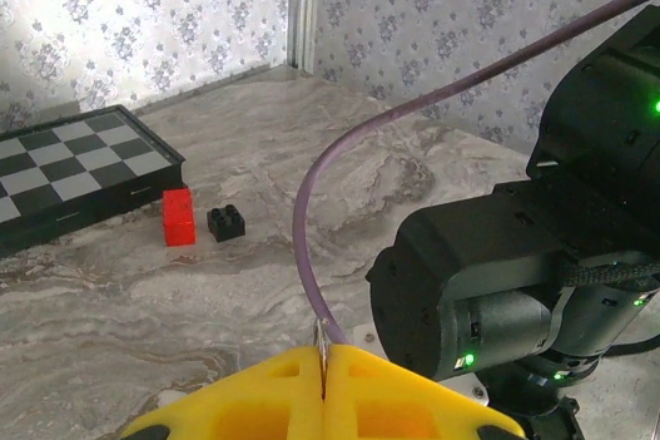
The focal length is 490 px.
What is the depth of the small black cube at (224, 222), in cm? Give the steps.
Actual size ≈ 3.8 cm
Edge pixels: (208, 227), (243, 218)
Size in pixels = √((243 − 208)² + (227 − 218)²) = 36 px
Distance = focal length × actual size ÷ size in pixels = 490 × 3.8 ÷ 36 = 51.7 cm
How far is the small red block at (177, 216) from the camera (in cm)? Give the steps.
Actual size ≈ 3.1 cm
Edge pixels: (162, 218), (194, 215)
Size in pixels = √((194 − 162)² + (218 − 215)²) = 32 px
Distance = focal length × actual size ÷ size in pixels = 490 × 3.1 ÷ 32 = 47.5 cm
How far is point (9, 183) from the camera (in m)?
0.509
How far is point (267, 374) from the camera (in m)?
0.078
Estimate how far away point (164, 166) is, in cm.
55.5
